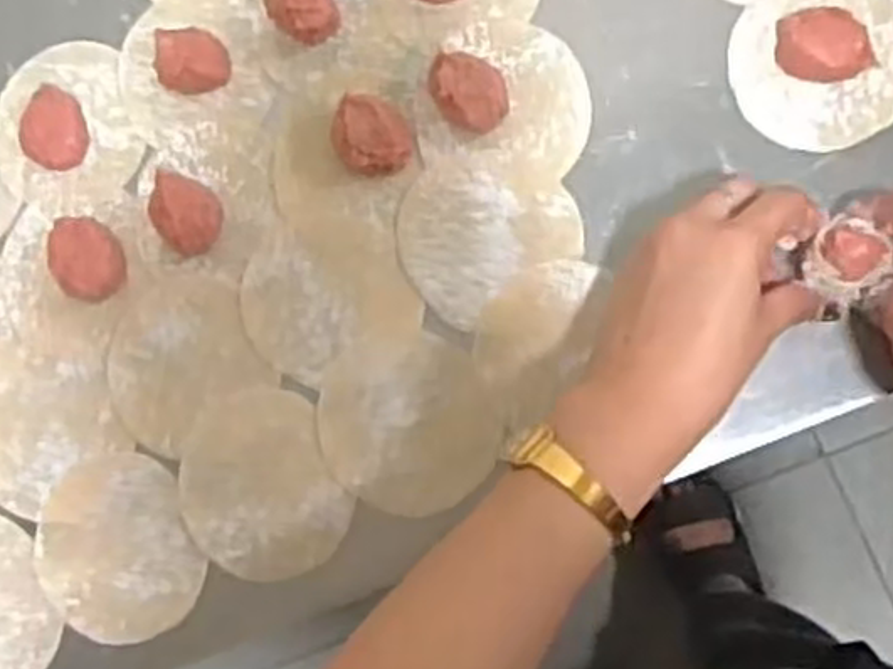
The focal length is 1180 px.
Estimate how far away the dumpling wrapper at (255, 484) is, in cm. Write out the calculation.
Endpoints: (265, 385), (265, 583)
Physical span ≈ 9.2 cm
Span in pixels = 583 − 385 = 198 px
Depth = focal length × physical span ÷ span in pixels = 1180 × 9.2 ÷ 198 = 54.8 cm
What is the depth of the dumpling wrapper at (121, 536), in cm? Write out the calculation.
Endpoints: (121, 450), (121, 646)
Physical span ≈ 9.1 cm
Span in pixels = 646 − 450 = 196 px
Depth = focal length × physical span ÷ span in pixels = 1180 × 9.1 ÷ 196 = 54.8 cm
